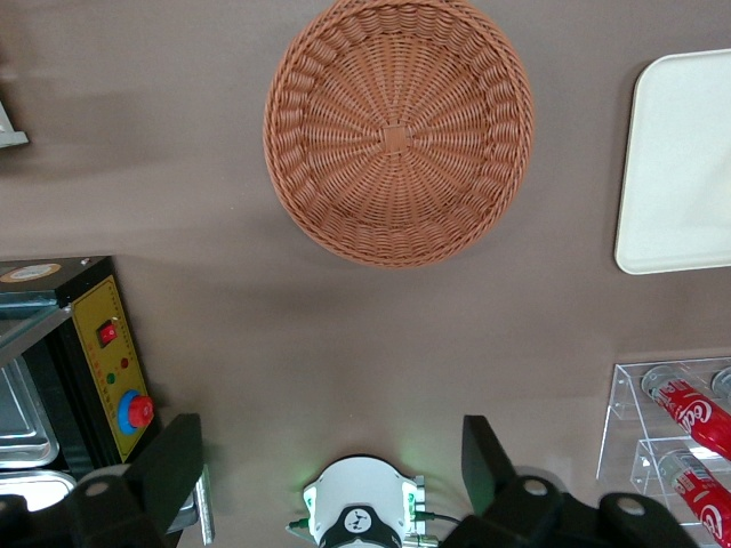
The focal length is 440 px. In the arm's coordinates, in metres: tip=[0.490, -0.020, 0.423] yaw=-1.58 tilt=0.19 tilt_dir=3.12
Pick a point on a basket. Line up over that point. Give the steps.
Basket: at (400, 114)
Spot straight below the gripper: (356, 206)
Gap right in the picture ≈ 0.052 m
Gap up in the picture ≈ 0.106 m
Picture right, in the arm's axes = (cos(yaw), sin(yaw)) = (cos(-1.58), sin(-1.58)) = (-0.009, -1.000)
Picture up, in the arm's axes = (-sin(yaw), cos(yaw)) = (1.000, -0.009)
Move = gap right × picture right + gap up × picture up = 0.052 × (-0.009, -1.000) + 0.106 × (1.000, -0.009) = (0.106, -0.053) m
Goal = tip + move = (0.490, -0.020) + (0.106, -0.053) = (0.596, -0.073) m
Distance to move = √(0.106² + (-0.053)²) = 0.119 m
Lined up already (within 0.02 m)? 0.119 ≥ 0.02, so no
